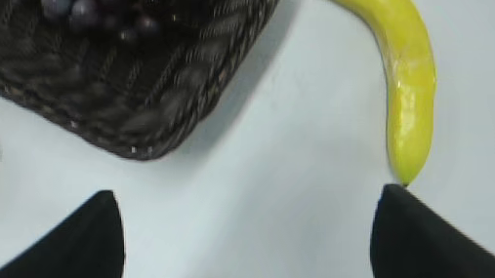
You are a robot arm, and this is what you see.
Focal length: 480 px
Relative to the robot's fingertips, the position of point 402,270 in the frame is lower.
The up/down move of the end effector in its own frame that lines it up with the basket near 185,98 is 27 millimeters down.
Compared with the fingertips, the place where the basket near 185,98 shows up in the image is higher.
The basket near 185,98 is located 172 millimeters from the end effector's fingertips.
